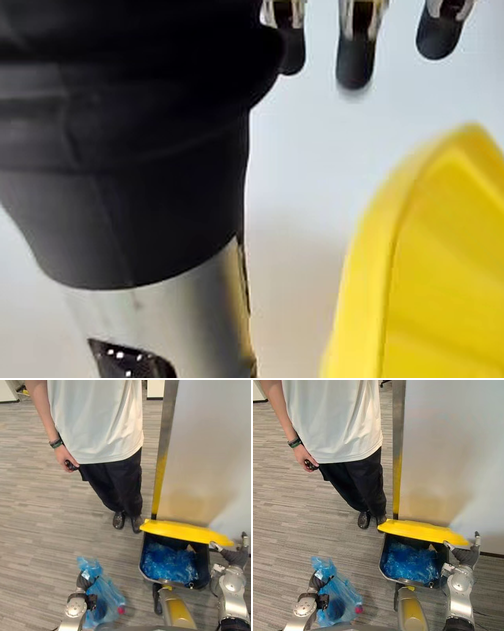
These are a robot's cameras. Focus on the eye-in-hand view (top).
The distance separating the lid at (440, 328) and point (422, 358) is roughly 1.5 cm.
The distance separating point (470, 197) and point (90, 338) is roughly 14.2 cm.
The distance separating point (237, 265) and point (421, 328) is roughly 9.7 cm.
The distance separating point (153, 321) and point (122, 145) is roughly 2.5 cm.
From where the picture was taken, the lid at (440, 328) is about 14.8 cm away.
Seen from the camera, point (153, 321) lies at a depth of 6.4 cm.
